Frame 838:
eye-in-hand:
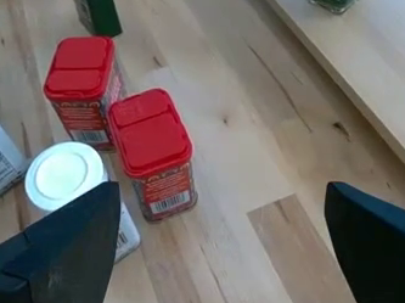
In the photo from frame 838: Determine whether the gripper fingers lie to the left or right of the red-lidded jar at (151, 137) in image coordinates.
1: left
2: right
2: right
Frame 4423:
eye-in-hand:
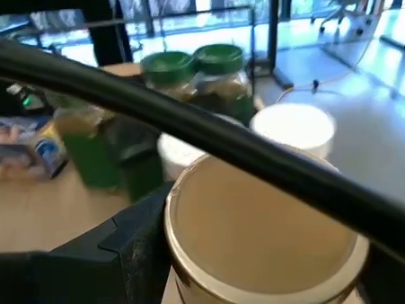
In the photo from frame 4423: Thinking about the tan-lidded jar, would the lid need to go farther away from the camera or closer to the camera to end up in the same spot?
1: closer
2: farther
1: closer
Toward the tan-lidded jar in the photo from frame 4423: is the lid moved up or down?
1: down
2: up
1: down
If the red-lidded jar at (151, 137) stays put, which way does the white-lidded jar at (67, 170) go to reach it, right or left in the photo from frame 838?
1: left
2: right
2: right
